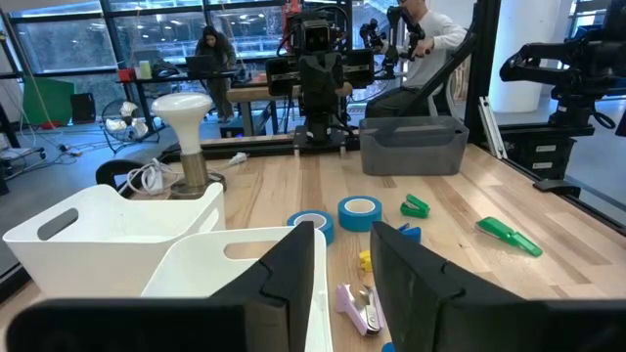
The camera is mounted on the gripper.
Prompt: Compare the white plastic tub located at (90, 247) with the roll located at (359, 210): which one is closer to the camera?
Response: the white plastic tub

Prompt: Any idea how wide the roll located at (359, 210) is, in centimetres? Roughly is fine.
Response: 6 centimeters

